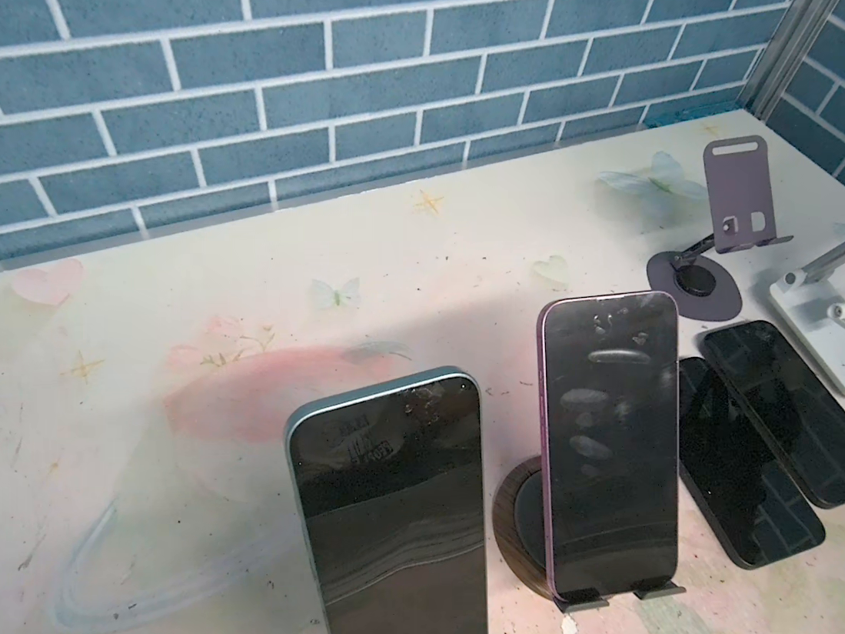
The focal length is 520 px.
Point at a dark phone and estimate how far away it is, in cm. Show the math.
Pixel: (609, 340)
Edges: (606, 296), (617, 592)
Size in the image = √((617 - 606)² + (592 - 296)²) = 296 px
Real size ≈ 14.3 cm
Depth = focal length × real size / size in the image = 520 × 14.3 / 296 = 25.1 cm
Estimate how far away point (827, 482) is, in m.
0.361
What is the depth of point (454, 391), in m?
0.179
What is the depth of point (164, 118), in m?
0.410
